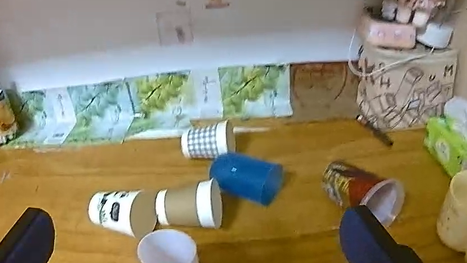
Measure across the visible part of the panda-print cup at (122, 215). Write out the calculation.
True size: about 6.0 cm
Endpoints: (122, 190), (122, 233)
Size in the image = 233 - 190 = 43 px
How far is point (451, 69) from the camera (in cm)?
53.8
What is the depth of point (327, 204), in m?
0.484
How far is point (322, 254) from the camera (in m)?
0.407
